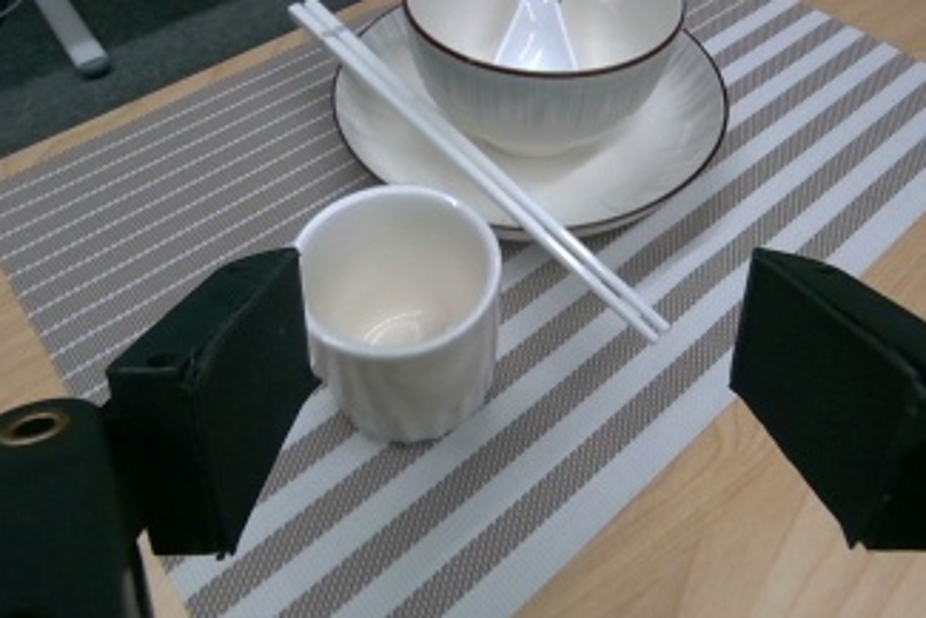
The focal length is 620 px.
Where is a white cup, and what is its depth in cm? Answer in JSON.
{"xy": [397, 246], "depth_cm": 21.9}
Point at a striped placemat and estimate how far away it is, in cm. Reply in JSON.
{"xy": [406, 542], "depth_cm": 20.6}
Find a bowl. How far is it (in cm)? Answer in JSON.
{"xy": [539, 112], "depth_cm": 23.6}
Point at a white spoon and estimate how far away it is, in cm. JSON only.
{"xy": [534, 46], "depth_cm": 28.5}
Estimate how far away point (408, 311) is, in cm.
24.9
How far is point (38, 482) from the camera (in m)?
0.060
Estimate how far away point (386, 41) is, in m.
0.310
